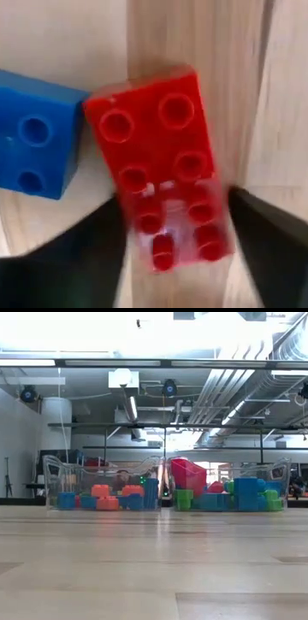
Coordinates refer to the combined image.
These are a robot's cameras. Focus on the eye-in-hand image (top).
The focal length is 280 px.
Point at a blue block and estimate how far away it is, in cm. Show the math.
Position in the image: (16, 132)
Edges: (1, 187), (26, 76)
Span in pixels = √((26 - 1)² + (187 - 76)²) = 114 px
Physical span ≈ 3.5 cm
Depth = focal length × physical span / span in pixels = 280 × 3.5 / 114 = 8.6 cm
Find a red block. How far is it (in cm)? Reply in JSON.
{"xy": [162, 167], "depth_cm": 8.1}
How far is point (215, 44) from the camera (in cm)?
8.8
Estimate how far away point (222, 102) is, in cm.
9.5
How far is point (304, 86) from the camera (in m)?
0.093
